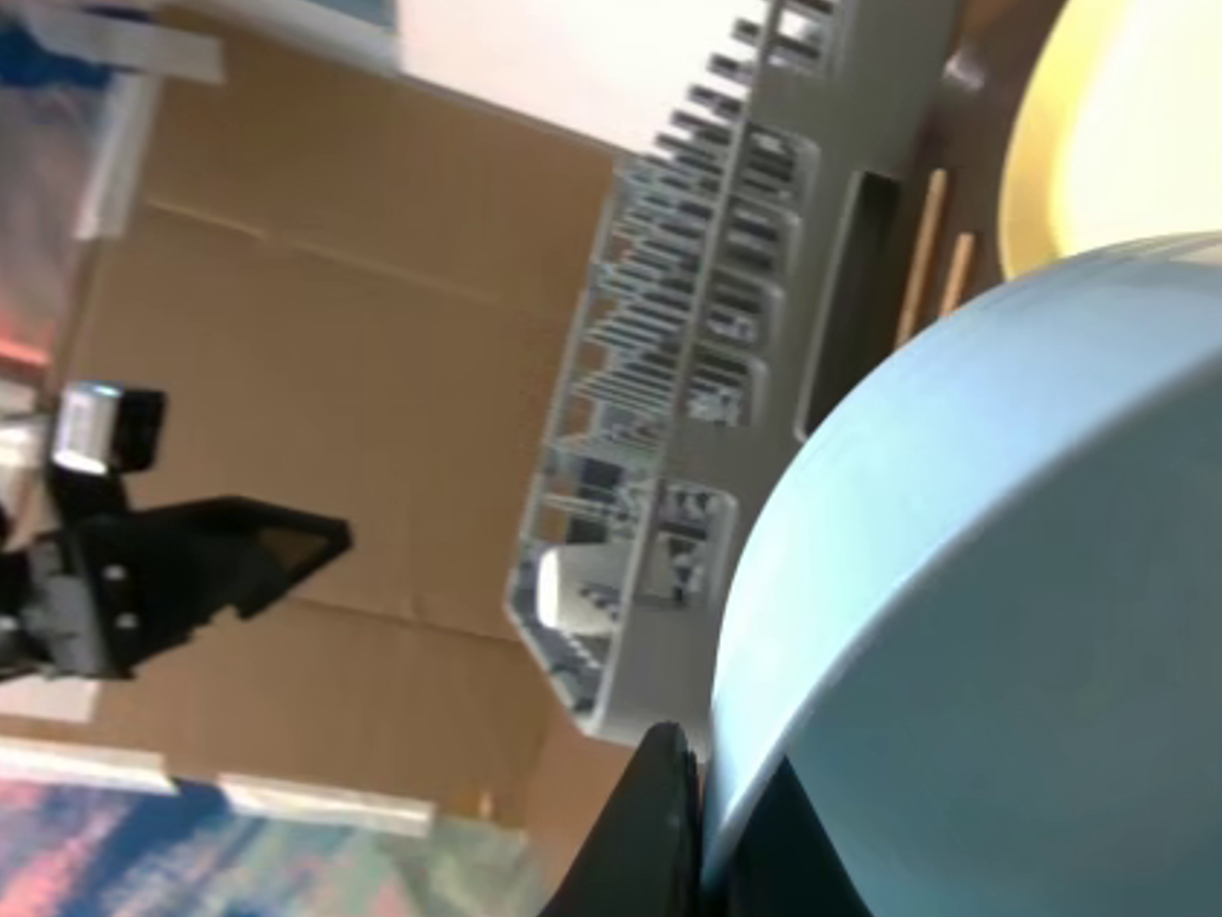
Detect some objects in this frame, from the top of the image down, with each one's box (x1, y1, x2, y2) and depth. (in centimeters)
- brown cardboard sheet: [145, 23, 612, 322]; 107.7 cm
- brown cardboard sheet: [75, 209, 560, 638]; 107.6 cm
- brown cardboard sheet: [525, 705, 633, 879]; 89.5 cm

